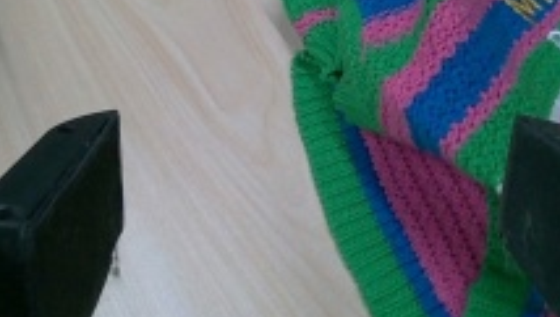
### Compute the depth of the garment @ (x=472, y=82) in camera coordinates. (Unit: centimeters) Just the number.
16.5

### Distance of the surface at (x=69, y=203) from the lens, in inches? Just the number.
2.9

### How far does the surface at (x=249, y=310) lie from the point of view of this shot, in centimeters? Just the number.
21.3

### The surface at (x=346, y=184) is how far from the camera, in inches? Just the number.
8.6

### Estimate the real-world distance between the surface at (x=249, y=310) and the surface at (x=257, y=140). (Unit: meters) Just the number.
0.067

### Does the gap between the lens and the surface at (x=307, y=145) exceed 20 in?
no

